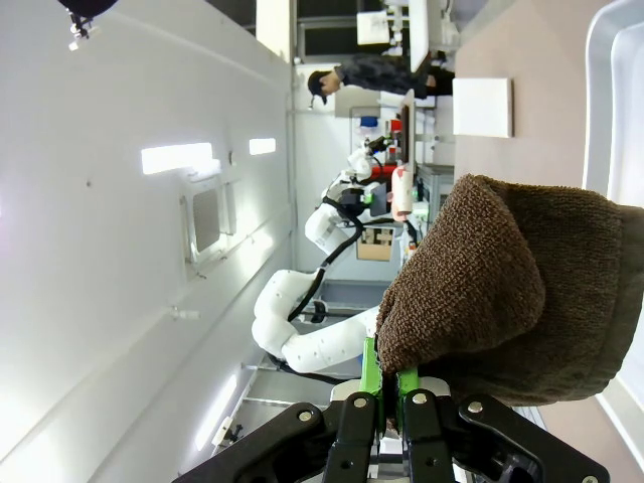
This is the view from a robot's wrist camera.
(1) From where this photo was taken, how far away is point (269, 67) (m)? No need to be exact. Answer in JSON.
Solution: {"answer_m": 4.8}
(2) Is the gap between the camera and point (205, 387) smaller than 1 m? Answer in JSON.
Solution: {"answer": false}
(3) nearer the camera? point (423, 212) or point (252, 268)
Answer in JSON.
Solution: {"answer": "point (423, 212)"}
